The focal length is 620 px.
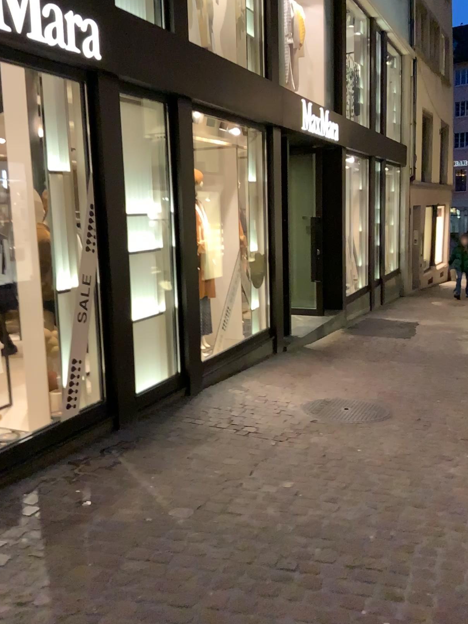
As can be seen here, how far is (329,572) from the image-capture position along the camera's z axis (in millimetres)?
2583

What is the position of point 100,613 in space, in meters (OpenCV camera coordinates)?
(-0.50, 1.12, 2.35)

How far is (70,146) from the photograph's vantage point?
14.0 feet

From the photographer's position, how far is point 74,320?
418 cm

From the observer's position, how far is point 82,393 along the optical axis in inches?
164

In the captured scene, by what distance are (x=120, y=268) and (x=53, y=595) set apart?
2.40 metres

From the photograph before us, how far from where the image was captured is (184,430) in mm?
4417

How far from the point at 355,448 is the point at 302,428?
53 cm

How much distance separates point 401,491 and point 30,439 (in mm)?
2174

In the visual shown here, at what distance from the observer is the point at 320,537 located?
2.86m

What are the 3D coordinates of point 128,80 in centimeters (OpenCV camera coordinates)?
(-72, -159, 419)

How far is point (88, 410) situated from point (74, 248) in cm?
110

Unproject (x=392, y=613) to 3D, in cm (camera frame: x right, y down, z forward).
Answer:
(59, 112, 232)

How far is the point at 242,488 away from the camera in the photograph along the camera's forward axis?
3407 millimetres

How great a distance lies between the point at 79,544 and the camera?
2.84m

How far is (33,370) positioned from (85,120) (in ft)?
5.95

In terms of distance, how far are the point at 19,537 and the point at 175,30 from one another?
3739 mm

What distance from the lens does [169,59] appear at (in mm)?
4573
